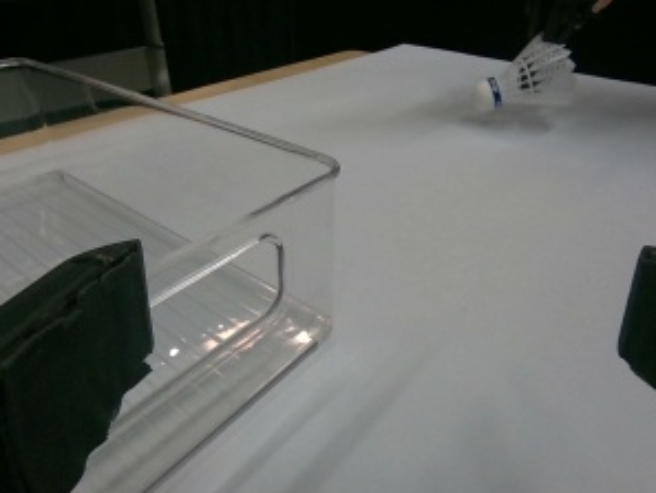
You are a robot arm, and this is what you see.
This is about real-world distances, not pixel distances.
Query: Pixel 451,332 is how far from pixel 237,421? Tell me briefly.
Result: Approximately 3.9 inches.
Query: distance between pixel 436,149 and pixel 109,357? Answer in a sentence.
Result: I'd say 13.6 inches.
Query: how far away is pixel 436,149 from the camera in this shot
Tell me briefly.
Result: Looks like 15.1 inches.
Query: What distance separates pixel 350,180 from pixel 272,23? Tell me briefly.
Result: 59.2 inches
Query: From this vantage point, how far off is pixel 109,357? Answer in a sentence.
Result: It's 3.0 inches away.
Query: does pixel 372,396 sit closer to the lens than pixel 451,332 does
Result: Yes.
Query: Please tell me the depth of pixel 350,180 as seen from the camera. Tell me briefly.
Result: 13.2 inches from the camera.
Query: What distance is pixel 237,421 from the camera at? Answer in a sentence.
Result: The depth is 6.8 inches.
